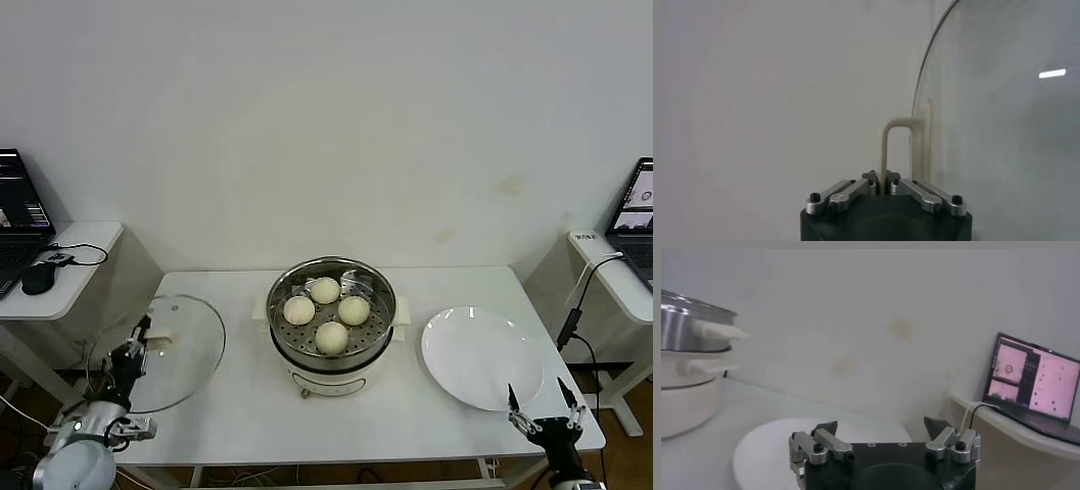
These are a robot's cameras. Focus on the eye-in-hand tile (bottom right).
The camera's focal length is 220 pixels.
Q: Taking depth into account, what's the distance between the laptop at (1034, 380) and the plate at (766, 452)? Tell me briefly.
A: About 87.8 cm.
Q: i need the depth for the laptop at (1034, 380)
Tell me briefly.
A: About 77.5 cm.
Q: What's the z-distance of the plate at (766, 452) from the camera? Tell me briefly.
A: Close to 37.6 cm.
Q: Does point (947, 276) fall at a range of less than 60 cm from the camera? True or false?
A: false
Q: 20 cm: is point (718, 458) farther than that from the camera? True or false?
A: true
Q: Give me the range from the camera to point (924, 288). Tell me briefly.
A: Depth: 72.2 cm.
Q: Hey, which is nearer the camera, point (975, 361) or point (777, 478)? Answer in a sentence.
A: Point (777, 478) is closer to the camera.
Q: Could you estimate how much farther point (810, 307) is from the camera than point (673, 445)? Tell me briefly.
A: Just about 35.3 cm.
